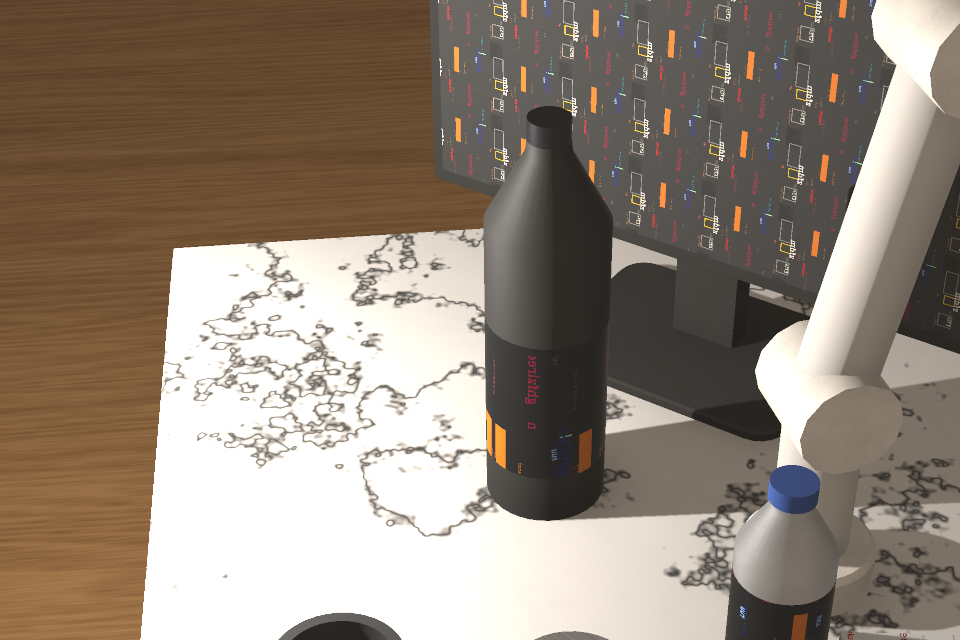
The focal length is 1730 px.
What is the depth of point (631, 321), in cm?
145.8
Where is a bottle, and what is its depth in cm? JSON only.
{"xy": [547, 328], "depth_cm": 116.9}
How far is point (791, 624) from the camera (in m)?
1.05
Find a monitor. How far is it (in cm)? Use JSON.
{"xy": [691, 167], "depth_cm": 134.4}
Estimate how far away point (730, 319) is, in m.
1.41
